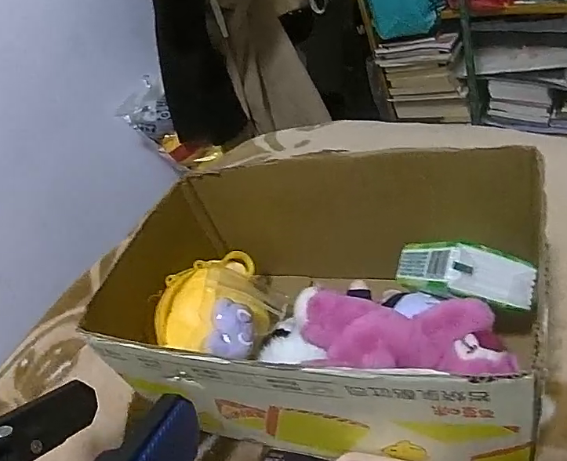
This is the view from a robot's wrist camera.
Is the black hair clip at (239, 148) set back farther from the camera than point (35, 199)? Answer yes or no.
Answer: can't see any black hair clip
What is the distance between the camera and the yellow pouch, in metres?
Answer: 0.301
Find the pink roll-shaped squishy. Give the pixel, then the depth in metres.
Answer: not visible
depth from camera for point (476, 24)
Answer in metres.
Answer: 0.970
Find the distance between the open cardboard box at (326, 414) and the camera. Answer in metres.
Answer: 0.208
